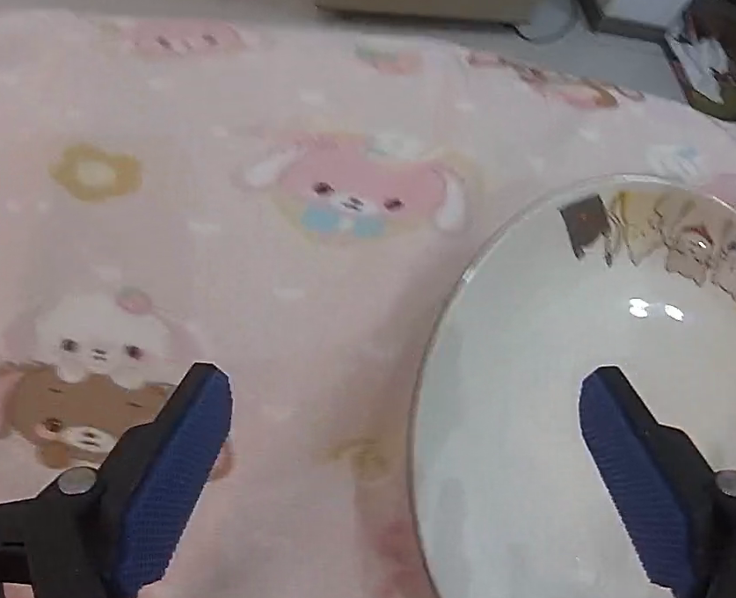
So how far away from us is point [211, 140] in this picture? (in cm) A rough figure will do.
19 centimetres
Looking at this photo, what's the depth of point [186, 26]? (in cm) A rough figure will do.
20 centimetres
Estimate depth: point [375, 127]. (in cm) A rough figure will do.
20 centimetres
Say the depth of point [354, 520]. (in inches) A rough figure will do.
6 inches
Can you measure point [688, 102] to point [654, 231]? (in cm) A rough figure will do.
135 centimetres
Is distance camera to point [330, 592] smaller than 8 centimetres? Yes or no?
no
